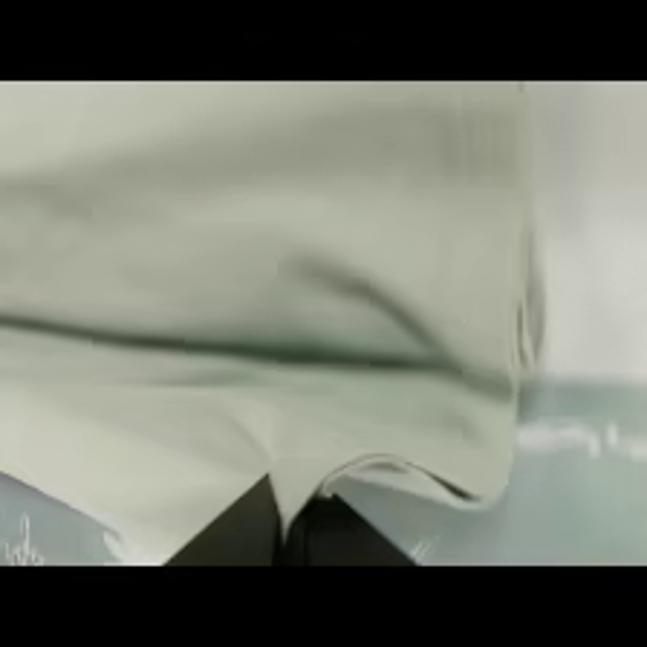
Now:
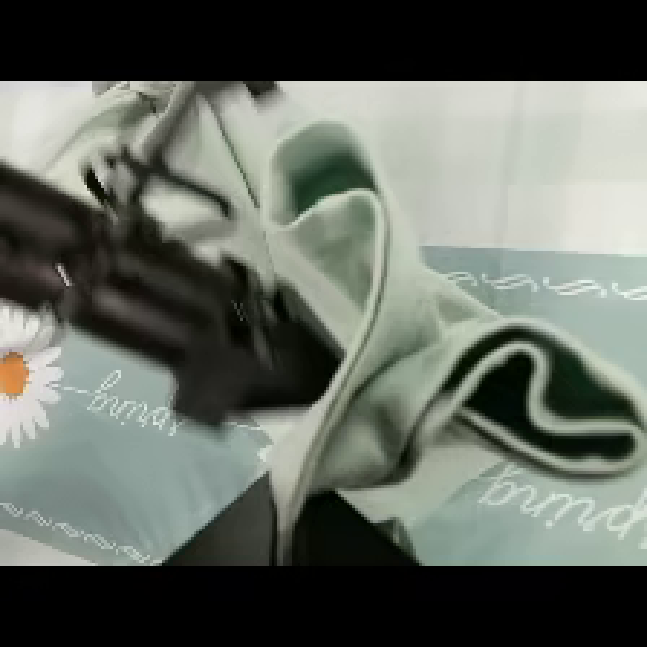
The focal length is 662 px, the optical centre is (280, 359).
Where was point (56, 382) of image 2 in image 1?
out of view
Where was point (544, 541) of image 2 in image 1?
out of view
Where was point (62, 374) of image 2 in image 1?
out of view
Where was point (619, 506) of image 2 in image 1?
out of view
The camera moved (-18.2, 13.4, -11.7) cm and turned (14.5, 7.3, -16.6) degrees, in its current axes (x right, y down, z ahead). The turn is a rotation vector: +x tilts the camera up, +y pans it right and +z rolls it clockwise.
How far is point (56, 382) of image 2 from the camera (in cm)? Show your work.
Match in image 1: out of view, so can't triangulate
Estimated depth ≈ 57.2 cm
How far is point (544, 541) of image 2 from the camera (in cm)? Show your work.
Match in image 1: out of view, so can't triangulate
Estimated depth ≈ 37.3 cm
